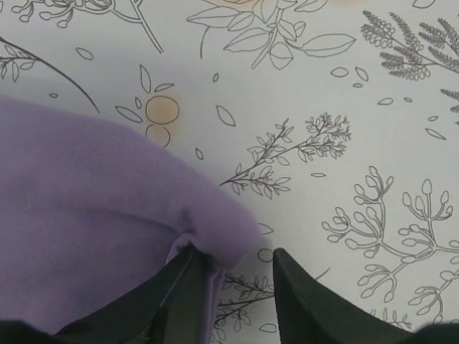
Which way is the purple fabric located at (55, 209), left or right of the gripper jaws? To line up with the purple fabric located at (55, 209), the gripper must shift left.
